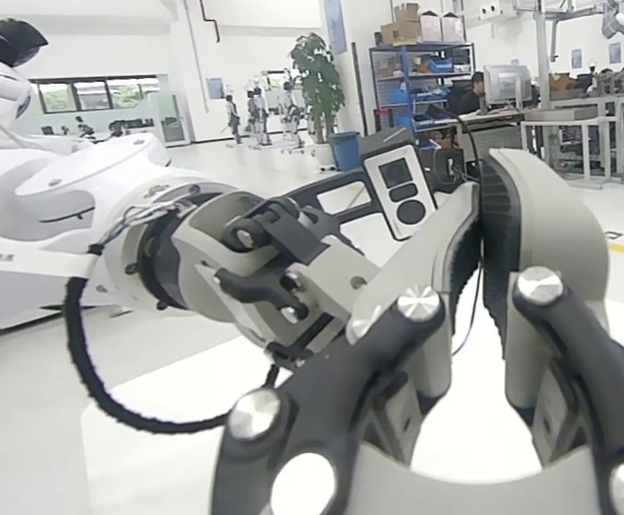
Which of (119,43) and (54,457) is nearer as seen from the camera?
(54,457)

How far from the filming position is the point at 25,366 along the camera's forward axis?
9.036 feet

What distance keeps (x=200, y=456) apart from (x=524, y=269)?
504mm

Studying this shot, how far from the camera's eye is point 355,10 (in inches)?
160.27

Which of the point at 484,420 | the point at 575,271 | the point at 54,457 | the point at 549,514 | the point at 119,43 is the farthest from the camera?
the point at 119,43

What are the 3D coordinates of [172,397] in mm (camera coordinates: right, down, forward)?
(-143, 155, 654)

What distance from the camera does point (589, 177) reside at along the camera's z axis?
327.5 centimetres

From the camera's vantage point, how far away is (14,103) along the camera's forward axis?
8.492 feet

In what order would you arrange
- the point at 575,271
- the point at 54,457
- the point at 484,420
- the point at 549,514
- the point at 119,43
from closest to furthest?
1. the point at 549,514
2. the point at 575,271
3. the point at 484,420
4. the point at 54,457
5. the point at 119,43

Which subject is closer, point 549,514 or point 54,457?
point 549,514

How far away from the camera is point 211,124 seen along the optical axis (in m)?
7.816

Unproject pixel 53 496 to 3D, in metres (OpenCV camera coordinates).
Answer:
(-0.695, 0.684, 1.861)

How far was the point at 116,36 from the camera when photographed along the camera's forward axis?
7.668 metres

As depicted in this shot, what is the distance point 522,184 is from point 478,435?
413 millimetres

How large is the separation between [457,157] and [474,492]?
13.558 ft

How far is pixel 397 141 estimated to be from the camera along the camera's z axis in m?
0.261

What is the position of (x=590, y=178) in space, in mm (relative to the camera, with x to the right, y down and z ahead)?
(2422, -666, 3401)

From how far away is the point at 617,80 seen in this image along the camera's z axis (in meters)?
3.144

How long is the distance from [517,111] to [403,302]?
13.420 feet

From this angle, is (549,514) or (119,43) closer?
(549,514)

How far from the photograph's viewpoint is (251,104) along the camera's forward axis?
23.851ft

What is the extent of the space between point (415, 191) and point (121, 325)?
2751 mm

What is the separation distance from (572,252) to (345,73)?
4717mm
